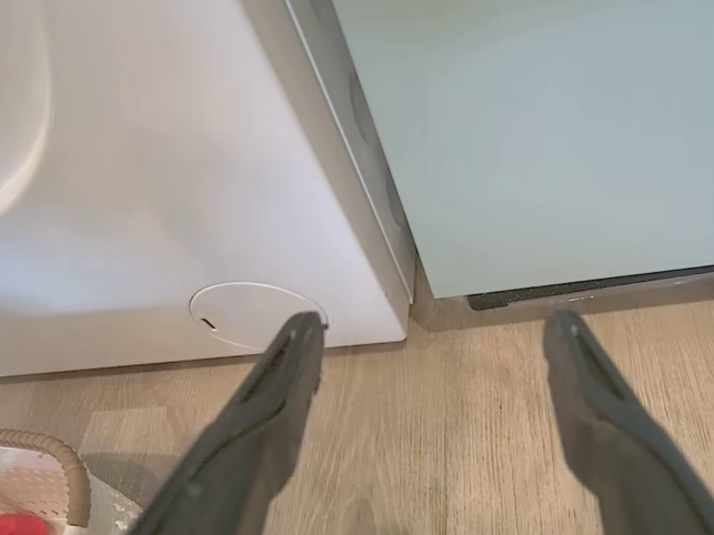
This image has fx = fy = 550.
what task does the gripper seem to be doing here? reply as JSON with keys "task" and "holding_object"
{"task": "unclear; open gripper pointed toward the floor by the appliance and the pale panel", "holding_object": false}
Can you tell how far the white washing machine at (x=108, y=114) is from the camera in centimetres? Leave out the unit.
29.6
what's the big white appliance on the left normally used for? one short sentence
It looks like a washing machine, which is normally used for washing clothes.
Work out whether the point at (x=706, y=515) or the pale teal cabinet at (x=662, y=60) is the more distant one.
pale teal cabinet at (x=662, y=60)
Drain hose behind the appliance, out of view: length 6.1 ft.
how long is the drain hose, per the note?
The drain hose is 6.1 ft long.
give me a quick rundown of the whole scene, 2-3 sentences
The camera looks down at a light wood-look floor, with a white front-loading appliance on the left and a pale blue-green panel on the right. Two dark gripper fingers are open in the foreground with nothing between them. Part of a light basket with a tan rim and something red inside shows in the bottom left corner.
